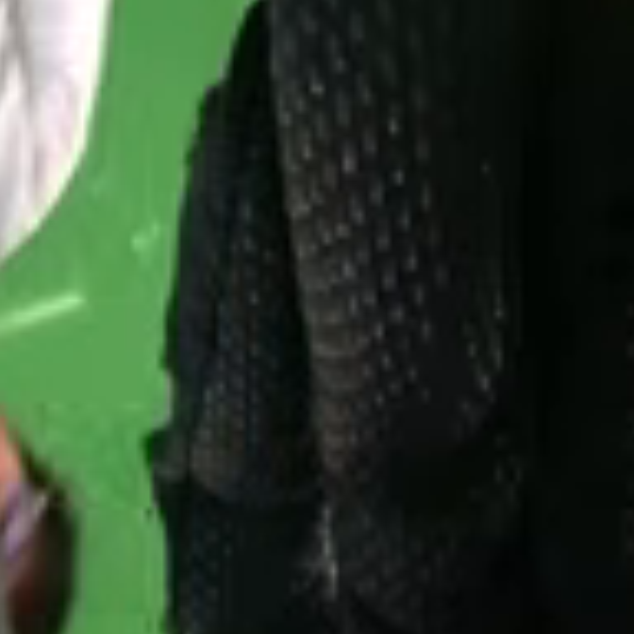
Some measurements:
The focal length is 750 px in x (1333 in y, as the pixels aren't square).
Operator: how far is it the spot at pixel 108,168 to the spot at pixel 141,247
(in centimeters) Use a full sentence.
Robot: Between the spot at pixel 108,168 and the spot at pixel 141,247, the distance is 9 centimetres.
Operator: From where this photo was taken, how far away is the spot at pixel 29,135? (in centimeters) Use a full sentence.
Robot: The camera's distance to the spot at pixel 29,135 comes out to 81 centimetres.
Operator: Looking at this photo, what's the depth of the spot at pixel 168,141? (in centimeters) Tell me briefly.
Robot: The spot at pixel 168,141 sits 129 centimetres from the camera.
